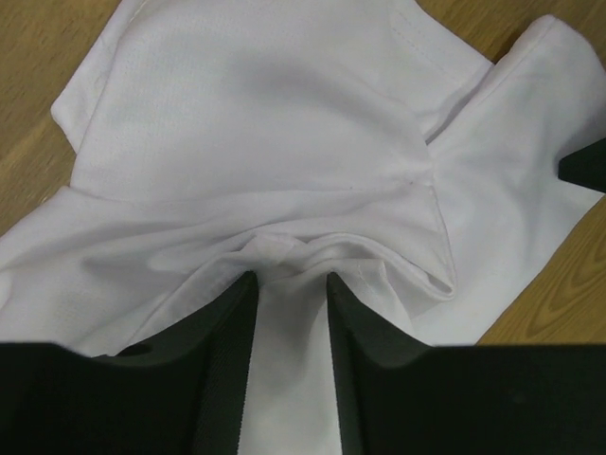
Question: Would pixel (x=269, y=270) be more than 6 centimetres from the camera in this shot?
[A] Yes [B] No
Answer: A

Question: Pixel (x=472, y=178) or pixel (x=165, y=251): which one is farther away from the camera?
[A] pixel (x=472, y=178) [B] pixel (x=165, y=251)
Answer: A

Question: how far is it the white cloth near (x=256, y=123) to pixel (x=434, y=71)
[A] 2.2 centimetres [B] 4.5 centimetres [C] 9.0 centimetres [D] 1.1 centimetres
Answer: C

Question: Between pixel (x=472, y=178) and pixel (x=539, y=215), how far is it?
[A] 4.4 centimetres [B] 2.6 centimetres
Answer: A

Question: Is pixel (x=434, y=71) nearer the camera than the white cloth near (x=256, y=123) is?
[A] No [B] Yes
Answer: A

Question: What is the true 3D distance from pixel (x=214, y=129) to pixel (x=584, y=411)?
[A] 12.6 centimetres [B] 5.8 centimetres
Answer: A

Question: what depth is pixel (x=584, y=411) at
[A] 3.0 centimetres [B] 4.3 centimetres
Answer: A

Question: Camera-to-pixel (x=539, y=215) range?
[A] 35.9 centimetres [B] 18.4 centimetres
Answer: B

